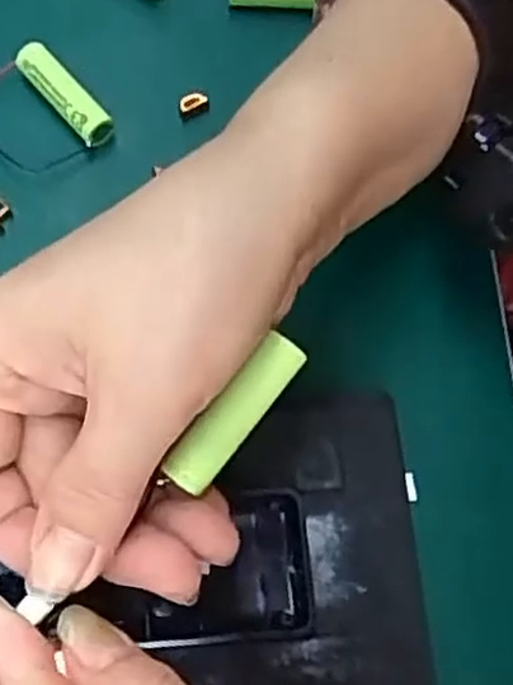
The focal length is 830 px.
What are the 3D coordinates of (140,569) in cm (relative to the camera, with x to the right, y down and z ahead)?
(-3.0, 5.8, 20.4)

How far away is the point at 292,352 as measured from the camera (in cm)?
22.8

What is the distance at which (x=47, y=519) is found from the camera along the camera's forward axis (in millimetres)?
197

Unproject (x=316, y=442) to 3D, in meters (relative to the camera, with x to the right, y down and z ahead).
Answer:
(0.019, 0.033, 0.268)

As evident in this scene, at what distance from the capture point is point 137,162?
34.5cm

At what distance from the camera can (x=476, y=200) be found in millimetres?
277

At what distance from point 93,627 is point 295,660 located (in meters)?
0.07

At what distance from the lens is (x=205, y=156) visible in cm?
21.9

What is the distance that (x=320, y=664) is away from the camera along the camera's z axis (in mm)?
242

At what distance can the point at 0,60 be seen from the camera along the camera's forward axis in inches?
14.20

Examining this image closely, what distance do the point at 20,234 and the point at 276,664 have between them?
0.624ft

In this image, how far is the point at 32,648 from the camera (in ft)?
0.62

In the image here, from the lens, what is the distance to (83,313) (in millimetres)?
192

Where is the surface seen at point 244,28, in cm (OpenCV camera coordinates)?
(-0.7, -13.6, 36.8)
